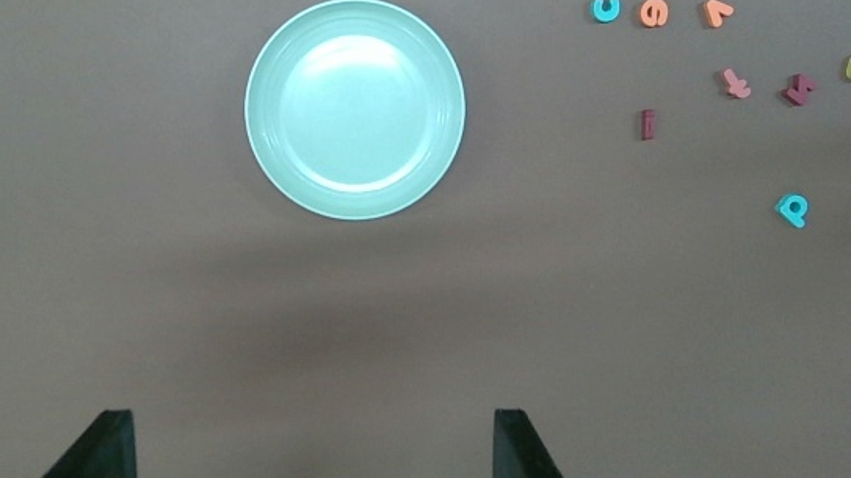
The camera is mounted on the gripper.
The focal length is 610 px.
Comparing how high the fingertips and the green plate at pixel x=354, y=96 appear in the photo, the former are lower.
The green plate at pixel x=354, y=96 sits 42.5cm from the gripper's fingertips.
